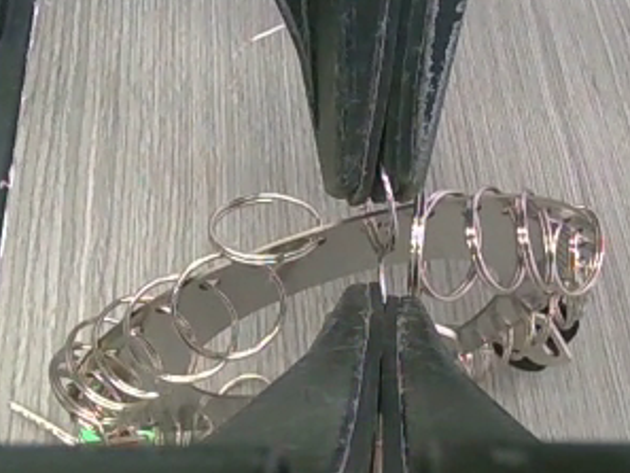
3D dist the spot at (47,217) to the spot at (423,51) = 214 millimeters.
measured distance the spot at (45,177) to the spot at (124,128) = 35 millimeters.
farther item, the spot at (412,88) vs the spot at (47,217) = The spot at (47,217).
